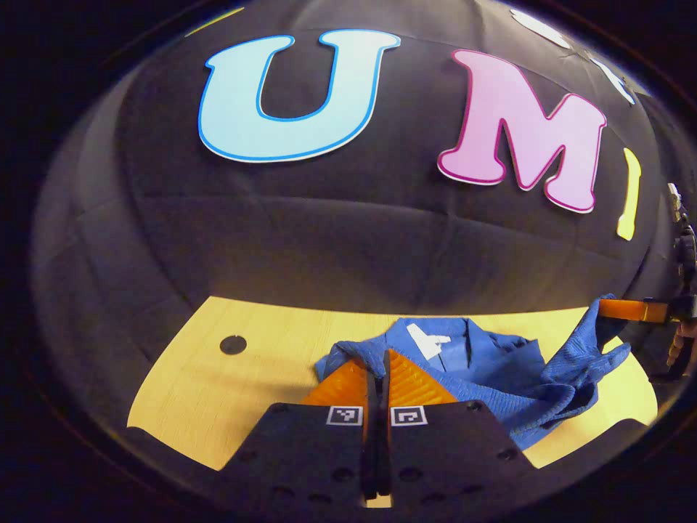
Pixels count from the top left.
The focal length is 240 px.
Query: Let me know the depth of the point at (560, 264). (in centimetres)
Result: Around 37.1 cm.
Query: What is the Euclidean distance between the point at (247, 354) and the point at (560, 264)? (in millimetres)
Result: Around 698 mm.
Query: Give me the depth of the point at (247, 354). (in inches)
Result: Around 14.4 in.
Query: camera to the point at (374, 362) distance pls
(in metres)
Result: Around 0.118 m.
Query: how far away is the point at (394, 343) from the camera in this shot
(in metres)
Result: Around 0.403 m.
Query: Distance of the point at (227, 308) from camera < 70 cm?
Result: Yep.
